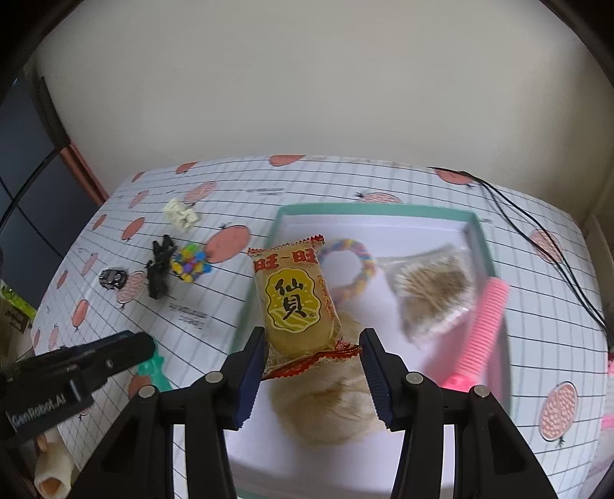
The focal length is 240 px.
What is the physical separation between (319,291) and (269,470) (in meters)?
0.16

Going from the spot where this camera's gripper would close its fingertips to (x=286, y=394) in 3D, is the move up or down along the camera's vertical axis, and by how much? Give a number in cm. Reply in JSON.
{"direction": "down", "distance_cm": 4.9}

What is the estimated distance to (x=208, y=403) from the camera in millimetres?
62

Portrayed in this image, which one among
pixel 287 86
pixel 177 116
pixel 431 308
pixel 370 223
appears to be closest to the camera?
pixel 431 308

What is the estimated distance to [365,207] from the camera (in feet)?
0.82

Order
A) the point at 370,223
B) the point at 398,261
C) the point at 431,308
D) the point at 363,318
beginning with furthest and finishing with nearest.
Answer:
1. the point at 370,223
2. the point at 398,261
3. the point at 363,318
4. the point at 431,308

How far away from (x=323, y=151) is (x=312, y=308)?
15.65 inches

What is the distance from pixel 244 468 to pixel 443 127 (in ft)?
1.69

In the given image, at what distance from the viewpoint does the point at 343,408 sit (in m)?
0.14

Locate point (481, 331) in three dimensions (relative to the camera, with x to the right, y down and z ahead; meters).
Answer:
(0.127, 0.045, 0.138)

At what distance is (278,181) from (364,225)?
0.17 m

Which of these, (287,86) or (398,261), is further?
(287,86)

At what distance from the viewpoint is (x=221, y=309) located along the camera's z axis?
240 millimetres

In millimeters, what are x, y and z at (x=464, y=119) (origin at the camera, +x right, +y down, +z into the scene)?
(249, -246, 265)

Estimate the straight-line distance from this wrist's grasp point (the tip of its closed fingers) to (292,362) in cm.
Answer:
2.5

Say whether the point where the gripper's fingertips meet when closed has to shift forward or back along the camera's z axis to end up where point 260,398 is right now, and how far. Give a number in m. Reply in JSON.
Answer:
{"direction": "forward", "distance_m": 0.049}

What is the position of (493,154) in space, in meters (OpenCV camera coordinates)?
(0.317, -0.202, 0.283)

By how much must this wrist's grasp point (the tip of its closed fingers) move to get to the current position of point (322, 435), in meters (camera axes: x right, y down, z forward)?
(0.006, 0.076, 0.003)

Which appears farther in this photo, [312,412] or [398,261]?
[398,261]

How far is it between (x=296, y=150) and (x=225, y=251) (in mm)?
281

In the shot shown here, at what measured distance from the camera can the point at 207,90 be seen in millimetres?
375

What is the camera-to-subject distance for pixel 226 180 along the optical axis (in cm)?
39.7

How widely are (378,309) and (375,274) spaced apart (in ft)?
0.12

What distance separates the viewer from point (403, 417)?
0.203 feet

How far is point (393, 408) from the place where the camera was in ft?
0.21

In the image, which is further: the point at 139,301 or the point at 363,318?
the point at 139,301

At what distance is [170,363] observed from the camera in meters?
0.21
